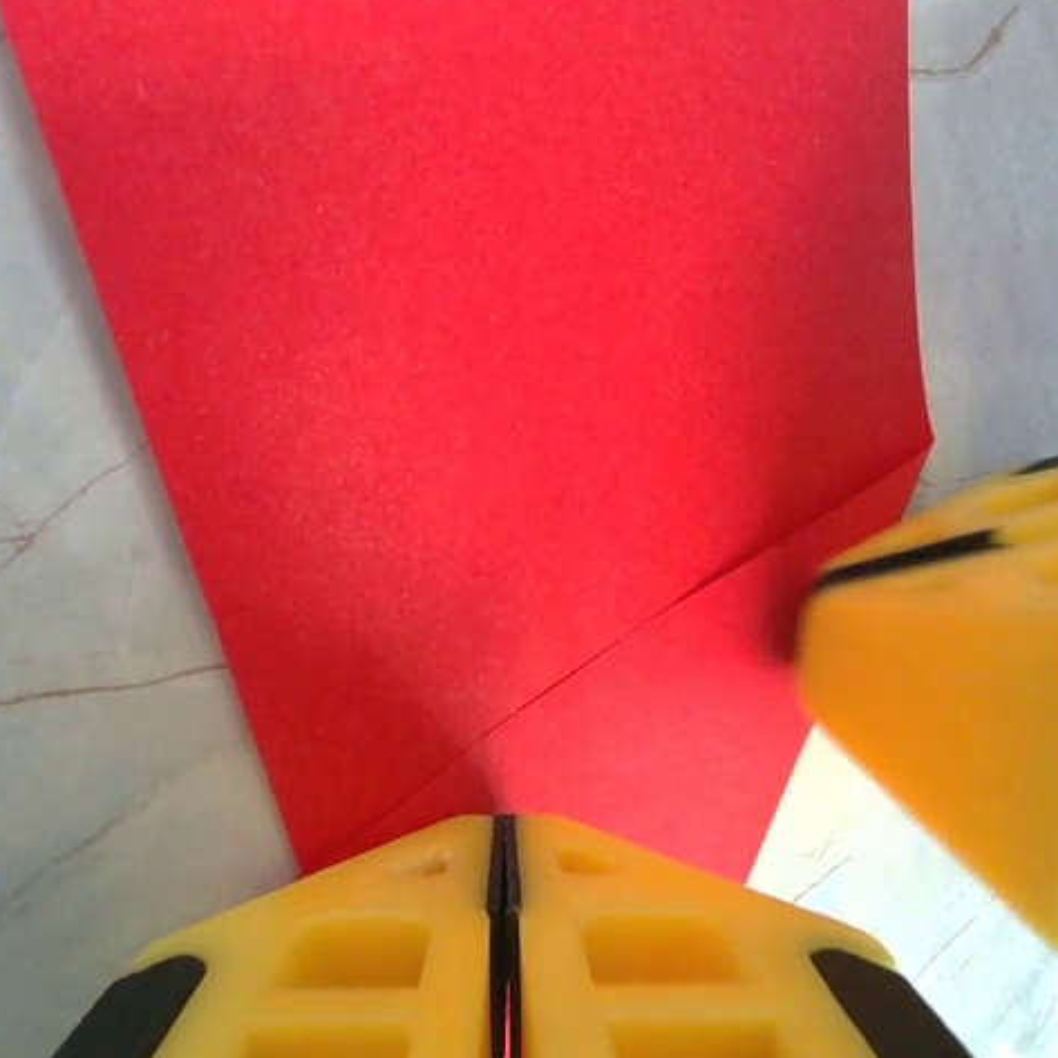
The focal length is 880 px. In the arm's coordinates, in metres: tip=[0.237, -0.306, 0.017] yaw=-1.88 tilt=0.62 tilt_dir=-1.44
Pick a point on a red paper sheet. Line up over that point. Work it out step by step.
Red paper sheet: at (464, 392)
Where the gripper would land: (492, 852)
Error right in the picture ≈ -0.003 m
Error up in the picture ≈ 0.049 m
Picture right, in the arm's axes = (cos(yaw), sin(yaw)) = (cos(-1.88), sin(-1.88)) = (-0.304, -0.953)
Picture up, in the arm's axes = (-sin(yaw), cos(yaw)) = (0.953, -0.304)
Move = error right * picture right + error up * picture up = -0.003 * (-0.304, -0.953) + 0.049 * (0.953, -0.304) = (0.048, -0.012) m
New position = tip + move = (0.237, -0.306) + (0.048, -0.012) = (0.285, -0.318) m
Distance to move = sqrt(0.048^2 + (-0.012)^2) = 0.049 m
Lined up to begin with (within 0.02 m)? 0.049 >= 0.02, so no
